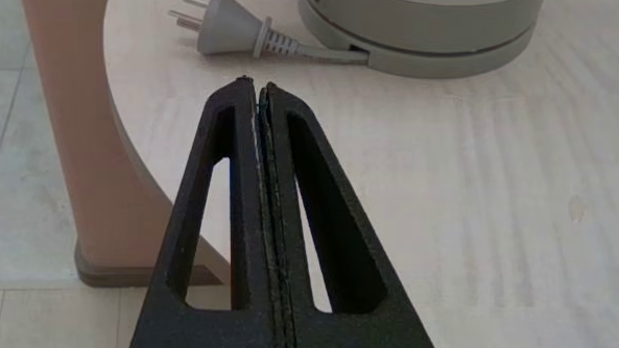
Q1. Depth check: is pixel column 49, row 318 in front of pixel column 514, row 36 from the camera's point of view? (yes/no)
A1. no

Q2. please estimate depth for pixel column 602, row 325
A2. About 30.0 cm from the camera.

Q3. Determine whether pixel column 469, row 300 or pixel column 248, row 35 is closer to the camera.
A3. The nearer one is pixel column 469, row 300.

Q4. camera to pixel column 400, row 21 distance pls
A4. Depth: 38.2 cm.

